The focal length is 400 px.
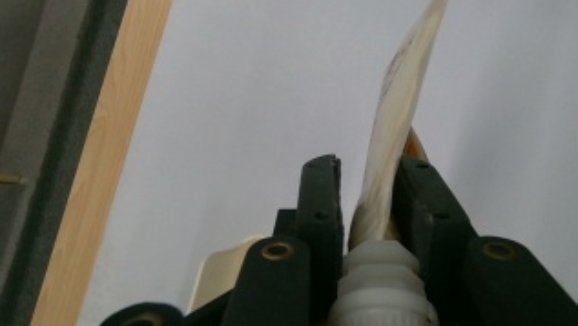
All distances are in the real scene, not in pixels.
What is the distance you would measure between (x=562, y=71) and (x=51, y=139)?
1465 mm

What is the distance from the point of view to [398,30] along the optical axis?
350 mm

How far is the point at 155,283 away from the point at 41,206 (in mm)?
1145

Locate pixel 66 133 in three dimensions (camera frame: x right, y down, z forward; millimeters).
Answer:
(-723, -95, 1350)

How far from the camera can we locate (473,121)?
31.5 centimetres

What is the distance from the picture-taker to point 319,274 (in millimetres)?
79

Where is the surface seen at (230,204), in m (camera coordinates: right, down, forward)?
(-0.056, 0.041, 0.393)

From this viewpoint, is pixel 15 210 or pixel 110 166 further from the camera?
pixel 15 210

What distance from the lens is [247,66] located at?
0.405m

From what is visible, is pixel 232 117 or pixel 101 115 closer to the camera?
pixel 232 117

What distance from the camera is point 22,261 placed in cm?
134.5

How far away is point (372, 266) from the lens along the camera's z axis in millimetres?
78

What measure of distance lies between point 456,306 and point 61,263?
1.714 ft

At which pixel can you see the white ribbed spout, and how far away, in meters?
(381,310), 0.068 meters

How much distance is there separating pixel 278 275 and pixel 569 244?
30.2 centimetres

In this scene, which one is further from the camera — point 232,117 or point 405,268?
point 232,117

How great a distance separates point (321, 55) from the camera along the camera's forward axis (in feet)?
1.232

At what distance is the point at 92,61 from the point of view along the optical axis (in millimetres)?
1352
